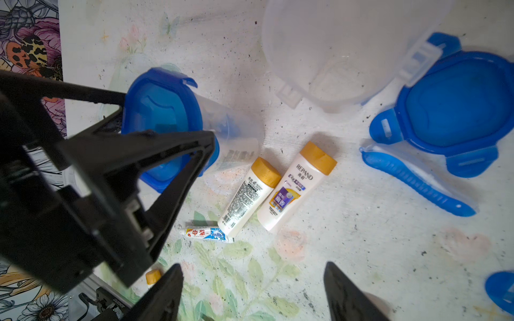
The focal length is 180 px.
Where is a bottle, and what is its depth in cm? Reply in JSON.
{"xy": [263, 176], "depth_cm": 24.2}
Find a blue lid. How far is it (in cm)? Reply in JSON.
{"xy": [161, 104], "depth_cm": 13.6}
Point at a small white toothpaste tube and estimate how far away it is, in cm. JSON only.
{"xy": [211, 233], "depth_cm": 30.8}
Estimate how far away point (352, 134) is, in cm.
21.3
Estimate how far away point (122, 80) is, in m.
0.38
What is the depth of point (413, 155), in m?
0.19
